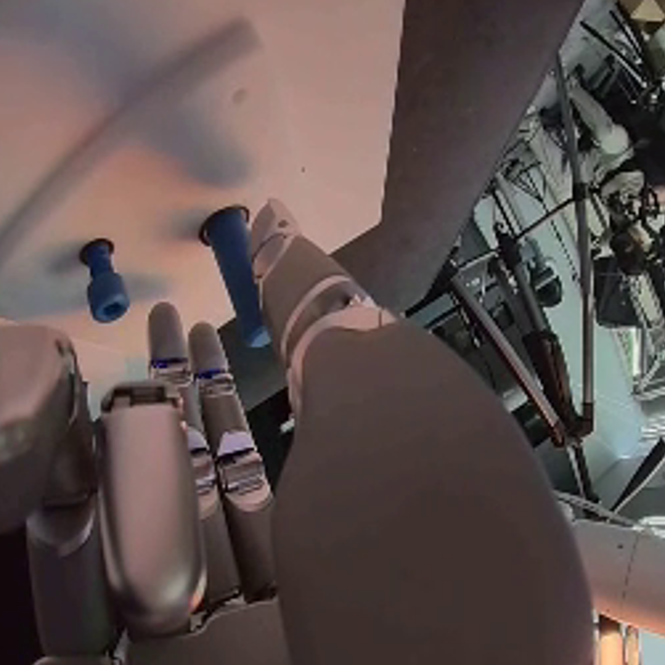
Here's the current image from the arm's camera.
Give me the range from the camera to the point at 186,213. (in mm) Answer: Close to 121mm.
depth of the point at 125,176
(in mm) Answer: Around 90mm.
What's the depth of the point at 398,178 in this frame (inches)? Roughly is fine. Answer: I'd estimate 8in.
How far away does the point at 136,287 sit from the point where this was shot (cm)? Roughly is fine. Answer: Somewhere near 14cm.
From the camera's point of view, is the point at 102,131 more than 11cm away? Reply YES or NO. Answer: NO
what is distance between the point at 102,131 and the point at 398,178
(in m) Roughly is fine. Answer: approx 0.17m
